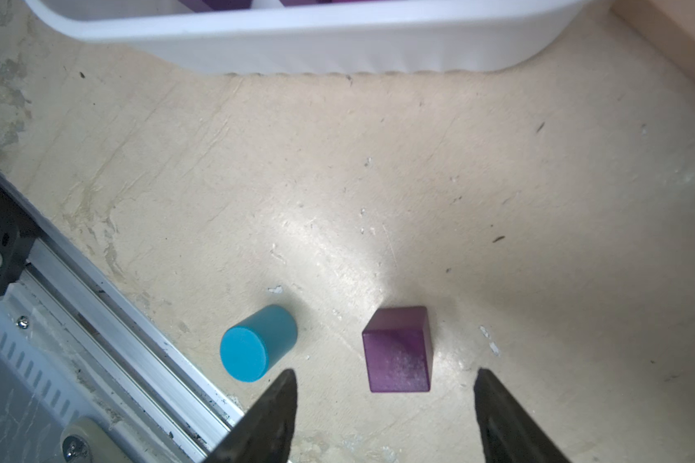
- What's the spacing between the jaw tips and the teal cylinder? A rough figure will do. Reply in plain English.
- My estimate: 3 inches.
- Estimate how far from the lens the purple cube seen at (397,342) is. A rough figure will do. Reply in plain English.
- Roughly 5 inches from the viewpoint.
